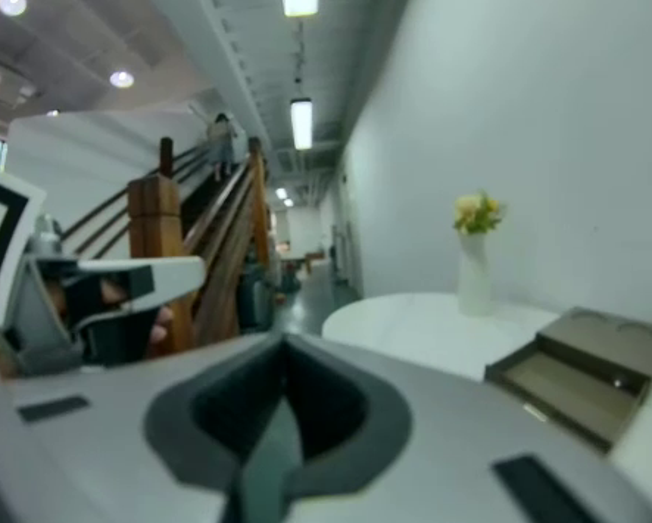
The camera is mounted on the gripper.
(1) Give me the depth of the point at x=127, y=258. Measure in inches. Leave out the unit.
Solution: 73.3
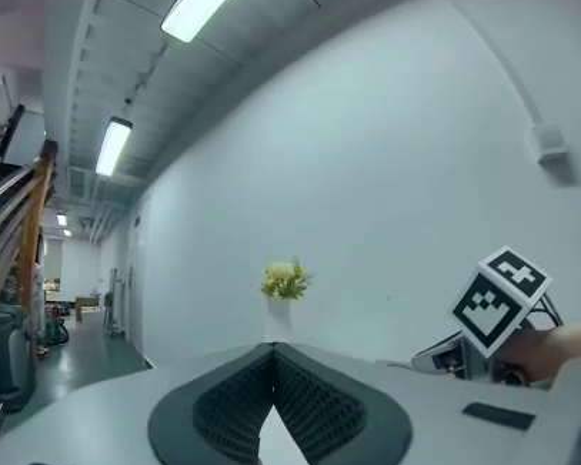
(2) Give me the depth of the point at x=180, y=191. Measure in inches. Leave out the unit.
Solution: 70.6
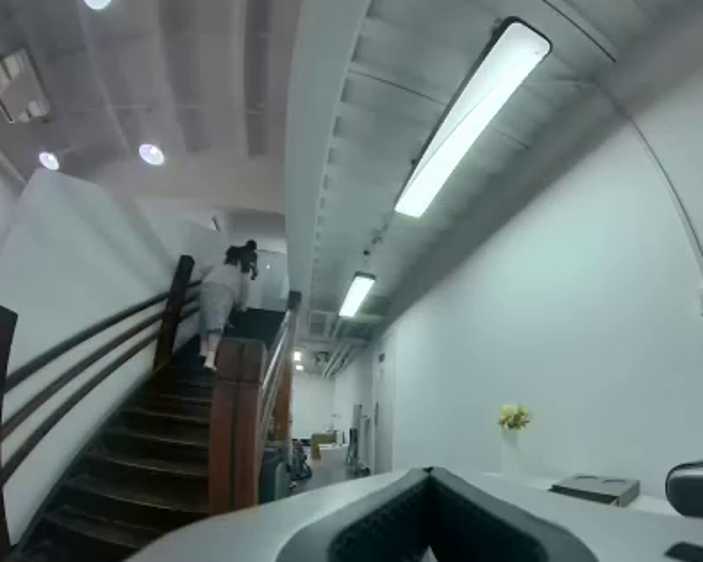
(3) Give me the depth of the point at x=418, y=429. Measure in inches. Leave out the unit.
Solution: 89.5
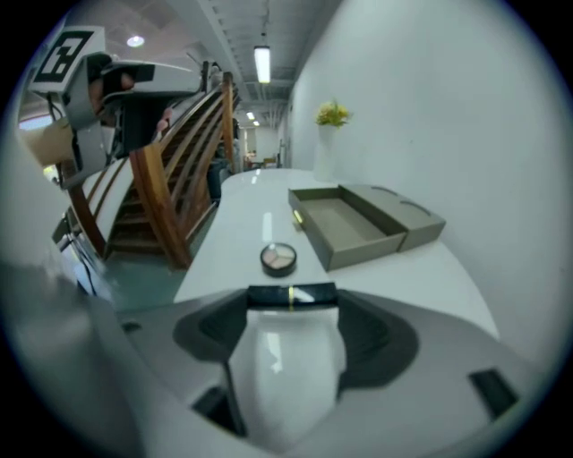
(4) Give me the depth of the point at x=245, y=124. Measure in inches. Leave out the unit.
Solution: 155.8
